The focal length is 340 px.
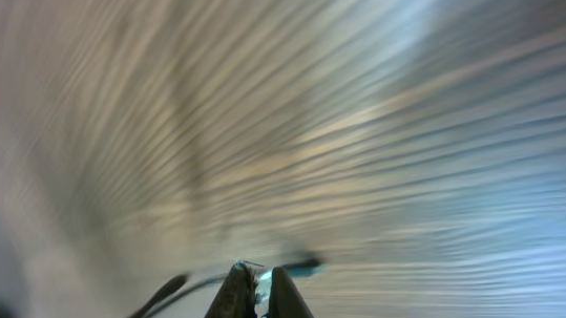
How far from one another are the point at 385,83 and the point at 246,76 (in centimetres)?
7.4

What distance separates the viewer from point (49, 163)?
0.366m

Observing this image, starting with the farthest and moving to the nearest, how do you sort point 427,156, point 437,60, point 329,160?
point 329,160, point 427,156, point 437,60

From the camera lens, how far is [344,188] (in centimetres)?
18.8

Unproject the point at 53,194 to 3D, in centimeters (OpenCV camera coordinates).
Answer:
(-28.3, 4.4, 40.4)

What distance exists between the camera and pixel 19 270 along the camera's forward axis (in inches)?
27.78

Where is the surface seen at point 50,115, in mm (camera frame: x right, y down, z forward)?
(-222, -41, 314)

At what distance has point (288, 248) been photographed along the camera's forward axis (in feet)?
0.772

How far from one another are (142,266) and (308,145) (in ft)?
0.923

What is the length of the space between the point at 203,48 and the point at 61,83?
168 mm

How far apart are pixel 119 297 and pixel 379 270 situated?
1.319 feet

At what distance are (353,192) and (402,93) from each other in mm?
61

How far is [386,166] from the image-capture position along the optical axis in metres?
0.170

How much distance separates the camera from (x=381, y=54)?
146 millimetres

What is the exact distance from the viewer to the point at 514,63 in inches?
4.95

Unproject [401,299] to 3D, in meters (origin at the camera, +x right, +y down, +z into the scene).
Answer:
(0.071, 0.084, 0.207)

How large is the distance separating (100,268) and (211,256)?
247mm

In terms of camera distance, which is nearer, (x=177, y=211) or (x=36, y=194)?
(x=177, y=211)

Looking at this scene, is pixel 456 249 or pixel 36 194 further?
pixel 36 194

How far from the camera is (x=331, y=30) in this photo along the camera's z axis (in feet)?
0.496

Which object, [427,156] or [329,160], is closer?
[427,156]

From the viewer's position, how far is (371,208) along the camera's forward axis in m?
0.186

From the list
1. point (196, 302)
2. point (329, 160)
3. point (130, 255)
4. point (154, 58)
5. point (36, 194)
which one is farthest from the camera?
point (36, 194)
